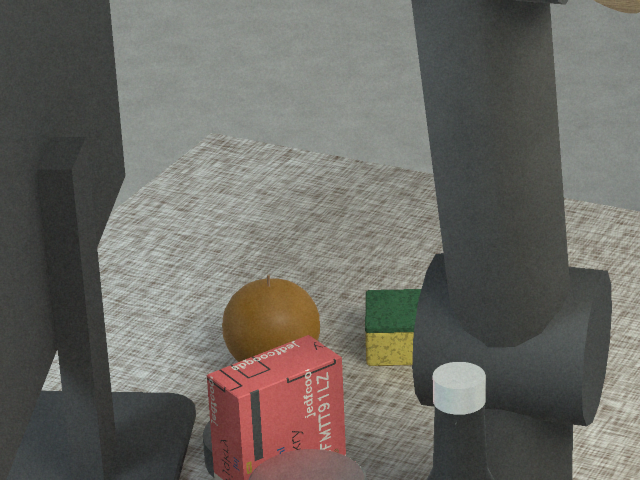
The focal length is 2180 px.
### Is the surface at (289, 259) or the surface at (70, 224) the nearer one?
surface at (70, 224)

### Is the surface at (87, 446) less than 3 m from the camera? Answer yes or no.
Yes.

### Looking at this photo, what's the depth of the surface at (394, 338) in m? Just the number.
1.83

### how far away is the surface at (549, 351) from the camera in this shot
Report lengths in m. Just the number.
1.44

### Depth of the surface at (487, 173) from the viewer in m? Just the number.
1.34

